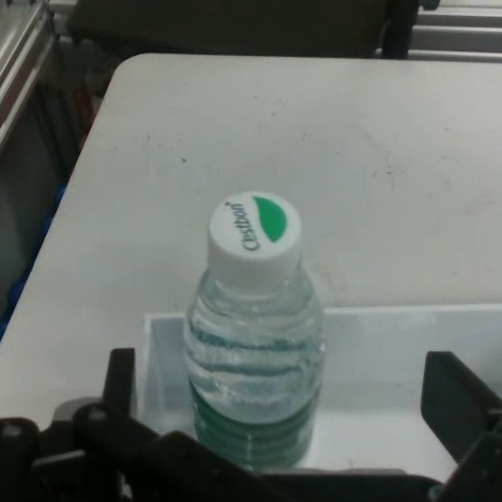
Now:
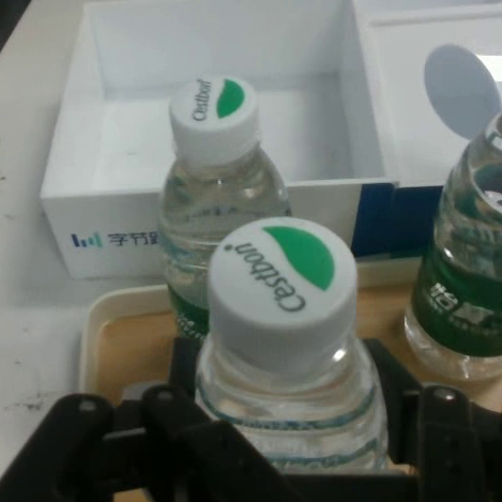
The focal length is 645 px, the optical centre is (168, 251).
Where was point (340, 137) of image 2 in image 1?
out of view
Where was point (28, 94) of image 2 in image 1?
[59, 383]
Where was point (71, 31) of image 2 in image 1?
[112, 268]
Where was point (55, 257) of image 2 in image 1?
out of view
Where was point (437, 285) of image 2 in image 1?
out of view
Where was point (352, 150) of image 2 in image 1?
out of view
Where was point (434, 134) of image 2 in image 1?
out of view
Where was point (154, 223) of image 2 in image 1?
out of view
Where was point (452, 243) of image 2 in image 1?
out of view
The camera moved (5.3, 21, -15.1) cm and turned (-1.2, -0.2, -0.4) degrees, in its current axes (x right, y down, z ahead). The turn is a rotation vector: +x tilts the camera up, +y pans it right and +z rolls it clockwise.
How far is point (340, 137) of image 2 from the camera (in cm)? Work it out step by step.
Match in image 1: out of view, so can't triangulate
Depth by eye ≈ 47.9 cm
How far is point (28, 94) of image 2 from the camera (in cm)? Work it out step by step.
Match in image 1: (59, 383)
Lens distortion: small
Without the rotation = (59, 383) rotated by (1.2, 0.2, 0.4) degrees = (61, 368)
Disparity in y = 368 − 94 = 274 px
Pixels from centre = 368 − 251 = 117 px
Depth = (focal length × move down − pixels from centre × move ahead) ÷ disparity = (645 × 21 − 117 × (-15.1)) ÷ 274 = (13545 − (-1766.7)) ÷ 274 = 15311.7 ÷ 274 = 55.9 cm
